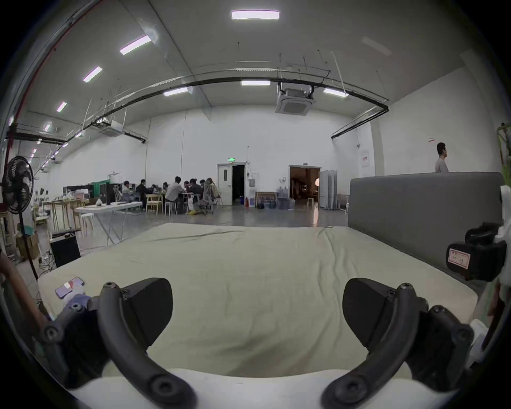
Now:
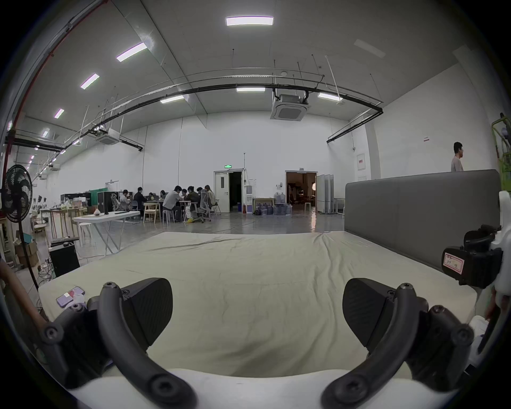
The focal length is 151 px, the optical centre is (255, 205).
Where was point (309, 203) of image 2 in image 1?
[312, 198]
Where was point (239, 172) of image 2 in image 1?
[243, 165]
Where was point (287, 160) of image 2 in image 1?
[291, 155]
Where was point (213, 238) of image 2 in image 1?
[216, 230]
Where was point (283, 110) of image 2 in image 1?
[288, 104]
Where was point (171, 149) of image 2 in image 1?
[175, 141]
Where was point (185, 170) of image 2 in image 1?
[188, 162]
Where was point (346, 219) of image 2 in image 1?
[350, 215]
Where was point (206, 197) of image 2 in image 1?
[208, 190]
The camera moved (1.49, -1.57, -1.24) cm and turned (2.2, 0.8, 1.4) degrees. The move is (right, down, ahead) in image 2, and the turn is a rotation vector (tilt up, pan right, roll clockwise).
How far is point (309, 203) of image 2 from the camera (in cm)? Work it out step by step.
Match in image 1: (312, 198)
Lens distortion: small
With the camera's turn undone = (312, 198) rotated by (-2.2, -0.8, -1.4) degrees = (309, 202)
Shift in y = 202 - 203 = -1 px, too small to triangulate
Depth ≈ 800.1 cm
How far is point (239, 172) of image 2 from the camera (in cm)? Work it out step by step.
Match in image 1: (243, 165)
Lens distortion: small
With the camera's turn undone = (243, 165) rotated by (-2.2, -0.8, -1.4) degrees = (240, 171)
Shift in x = 240 - 239 = 1 px, too small to triangulate
Depth ≈ 721.2 cm
